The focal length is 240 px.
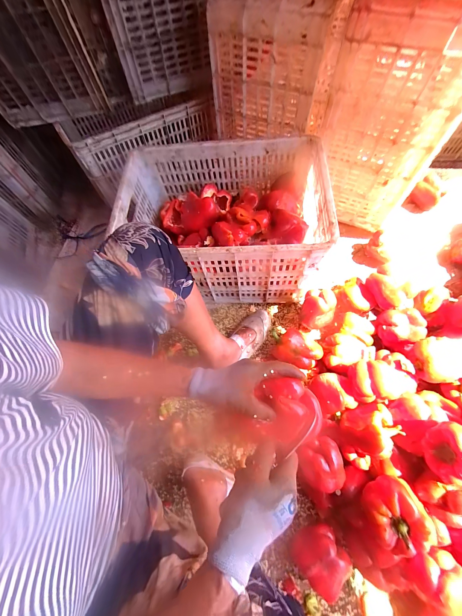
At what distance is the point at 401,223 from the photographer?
2.419 feet

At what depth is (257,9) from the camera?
53.3 cm

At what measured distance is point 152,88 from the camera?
0.718 metres

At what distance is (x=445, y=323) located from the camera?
2.144 ft

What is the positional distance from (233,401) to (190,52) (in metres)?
0.947

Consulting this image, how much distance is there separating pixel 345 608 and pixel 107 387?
0.684 m

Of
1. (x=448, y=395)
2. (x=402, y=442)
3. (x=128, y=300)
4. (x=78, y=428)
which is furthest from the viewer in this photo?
(x=448, y=395)

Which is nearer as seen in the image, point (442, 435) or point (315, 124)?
point (442, 435)

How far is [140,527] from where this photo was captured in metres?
0.360

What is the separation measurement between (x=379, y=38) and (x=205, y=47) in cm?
45.5

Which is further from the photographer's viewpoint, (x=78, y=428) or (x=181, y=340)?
(x=181, y=340)

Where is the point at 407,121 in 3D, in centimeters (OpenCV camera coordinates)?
(41.5, -43.9, 56.7)

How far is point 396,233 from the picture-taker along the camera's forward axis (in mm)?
746

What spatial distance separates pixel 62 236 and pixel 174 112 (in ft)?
2.105

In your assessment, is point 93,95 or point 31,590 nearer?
point 31,590

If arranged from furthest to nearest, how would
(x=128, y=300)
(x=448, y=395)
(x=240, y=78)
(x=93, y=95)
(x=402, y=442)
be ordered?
(x=93, y=95) > (x=240, y=78) > (x=448, y=395) > (x=402, y=442) > (x=128, y=300)

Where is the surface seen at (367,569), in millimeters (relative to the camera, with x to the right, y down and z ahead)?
(270, 517, 477)

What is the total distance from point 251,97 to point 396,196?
492 millimetres

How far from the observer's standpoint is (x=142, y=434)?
63.1 centimetres

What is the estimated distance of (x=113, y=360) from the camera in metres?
0.360

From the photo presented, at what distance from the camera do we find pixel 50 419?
0.770ft

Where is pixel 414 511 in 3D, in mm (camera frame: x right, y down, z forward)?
(323, 358, 424)

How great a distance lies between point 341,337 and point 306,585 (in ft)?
1.802
